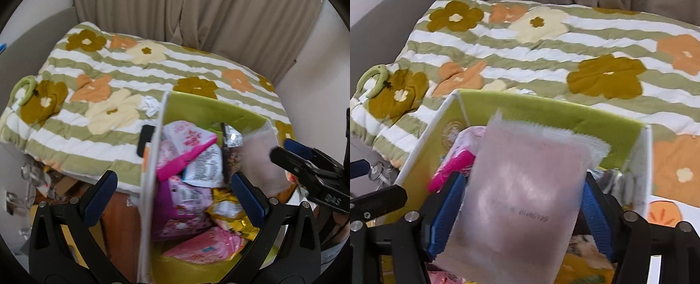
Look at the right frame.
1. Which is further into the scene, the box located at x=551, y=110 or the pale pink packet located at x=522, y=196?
the box
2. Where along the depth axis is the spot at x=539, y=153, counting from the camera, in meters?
about 0.114 meters
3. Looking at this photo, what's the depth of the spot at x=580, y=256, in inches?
about 5.0 inches
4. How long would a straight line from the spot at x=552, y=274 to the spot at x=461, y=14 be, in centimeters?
about 114.0 centimeters
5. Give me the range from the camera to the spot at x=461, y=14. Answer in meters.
about 0.889 meters
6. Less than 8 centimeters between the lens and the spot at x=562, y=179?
no
